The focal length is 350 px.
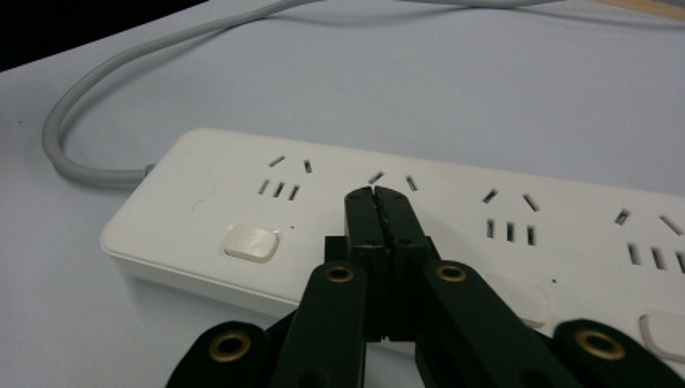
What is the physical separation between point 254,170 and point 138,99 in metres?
0.146

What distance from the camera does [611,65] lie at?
0.713 feet

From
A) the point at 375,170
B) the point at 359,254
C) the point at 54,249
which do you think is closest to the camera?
the point at 359,254

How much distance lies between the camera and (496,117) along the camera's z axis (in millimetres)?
194

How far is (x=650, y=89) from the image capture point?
0.199 m

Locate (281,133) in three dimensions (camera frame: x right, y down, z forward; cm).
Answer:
(-3.4, -3.4, 19.9)

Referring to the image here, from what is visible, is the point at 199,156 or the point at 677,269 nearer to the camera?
the point at 677,269

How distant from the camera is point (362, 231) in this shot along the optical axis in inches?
3.24

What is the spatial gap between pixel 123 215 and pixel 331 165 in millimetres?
82

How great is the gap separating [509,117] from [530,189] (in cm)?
8.4

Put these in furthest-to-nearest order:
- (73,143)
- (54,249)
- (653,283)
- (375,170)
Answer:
(73,143) → (54,249) → (375,170) → (653,283)

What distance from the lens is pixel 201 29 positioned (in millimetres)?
278

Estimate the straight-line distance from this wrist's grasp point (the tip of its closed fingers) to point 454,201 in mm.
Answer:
34

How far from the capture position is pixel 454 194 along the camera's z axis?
12.7cm

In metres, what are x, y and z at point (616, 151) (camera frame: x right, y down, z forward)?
(0.135, -0.021, 0.171)

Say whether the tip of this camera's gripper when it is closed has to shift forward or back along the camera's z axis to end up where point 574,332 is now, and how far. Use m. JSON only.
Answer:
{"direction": "back", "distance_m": 0.056}

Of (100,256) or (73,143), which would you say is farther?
(73,143)

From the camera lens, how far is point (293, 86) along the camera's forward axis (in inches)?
9.02

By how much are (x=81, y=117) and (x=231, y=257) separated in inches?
7.18

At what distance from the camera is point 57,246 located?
159 mm

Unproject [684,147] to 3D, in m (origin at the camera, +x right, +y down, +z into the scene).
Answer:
(0.166, -0.022, 0.169)

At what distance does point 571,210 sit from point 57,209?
227mm

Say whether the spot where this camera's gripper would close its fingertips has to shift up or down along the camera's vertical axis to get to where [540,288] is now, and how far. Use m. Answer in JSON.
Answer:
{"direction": "down", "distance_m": 0.021}

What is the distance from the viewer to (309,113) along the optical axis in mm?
209

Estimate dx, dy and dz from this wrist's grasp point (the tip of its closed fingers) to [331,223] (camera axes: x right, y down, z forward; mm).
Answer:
(-12, 4, 9)

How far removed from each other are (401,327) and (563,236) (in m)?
0.070
